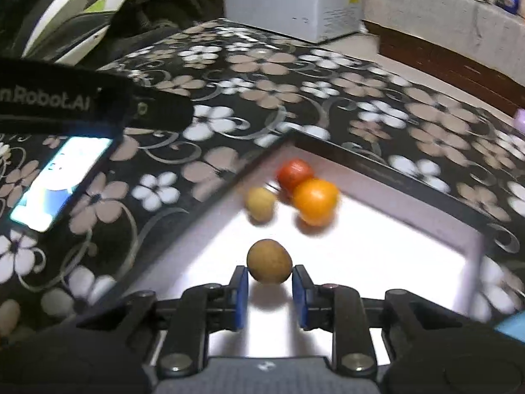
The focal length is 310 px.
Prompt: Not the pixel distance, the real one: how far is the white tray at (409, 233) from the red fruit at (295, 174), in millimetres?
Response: Approx. 100mm.

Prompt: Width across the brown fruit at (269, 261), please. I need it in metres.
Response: Approx. 0.022m.

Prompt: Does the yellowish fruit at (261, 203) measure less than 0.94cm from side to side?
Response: No.

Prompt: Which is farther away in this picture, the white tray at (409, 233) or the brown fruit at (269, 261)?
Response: The white tray.

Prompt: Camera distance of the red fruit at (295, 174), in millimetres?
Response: Approx. 231mm.

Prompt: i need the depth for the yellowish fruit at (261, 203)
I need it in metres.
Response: Approx. 0.222m.

